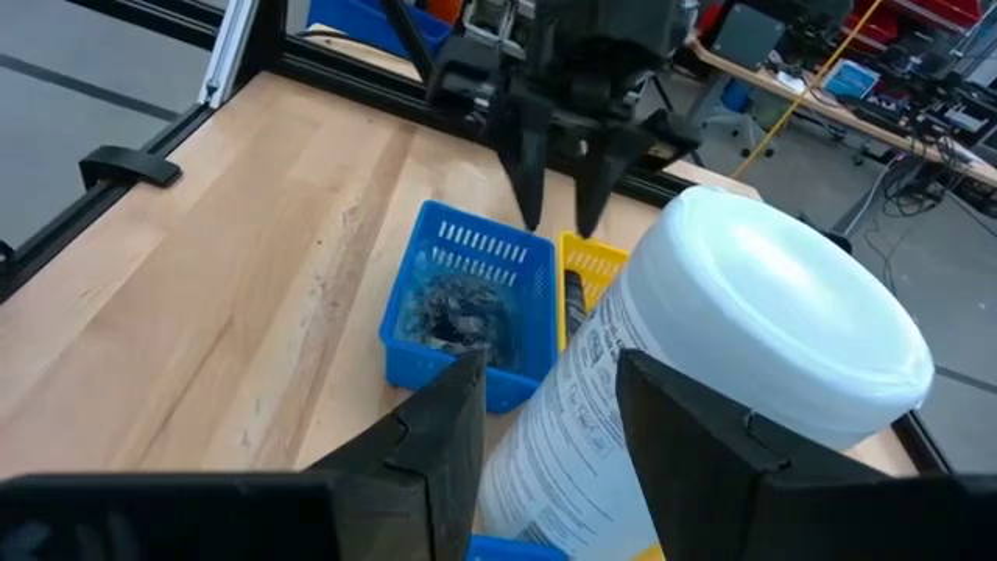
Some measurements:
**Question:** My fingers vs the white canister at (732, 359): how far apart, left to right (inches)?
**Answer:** 2.4 inches right

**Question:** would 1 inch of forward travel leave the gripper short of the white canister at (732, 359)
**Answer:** Yes

